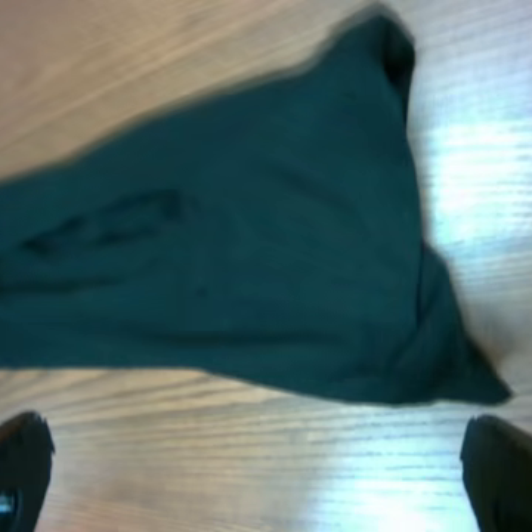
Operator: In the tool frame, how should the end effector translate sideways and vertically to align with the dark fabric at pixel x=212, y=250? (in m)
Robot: Go 0.036m to the left and 0.074m down.
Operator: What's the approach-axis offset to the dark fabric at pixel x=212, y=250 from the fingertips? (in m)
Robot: Looks like 0.272m.
